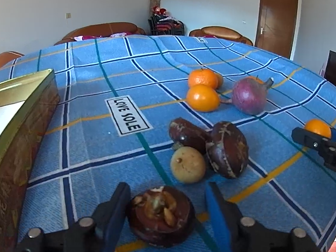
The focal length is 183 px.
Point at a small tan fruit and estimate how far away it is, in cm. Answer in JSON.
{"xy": [188, 164], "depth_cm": 12.7}
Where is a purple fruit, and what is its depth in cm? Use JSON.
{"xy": [249, 96], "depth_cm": 20.8}
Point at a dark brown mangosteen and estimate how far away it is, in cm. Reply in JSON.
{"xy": [161, 216], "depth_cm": 9.2}
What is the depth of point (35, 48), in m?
1.797
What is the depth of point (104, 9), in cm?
256.3
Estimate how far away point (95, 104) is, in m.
0.236
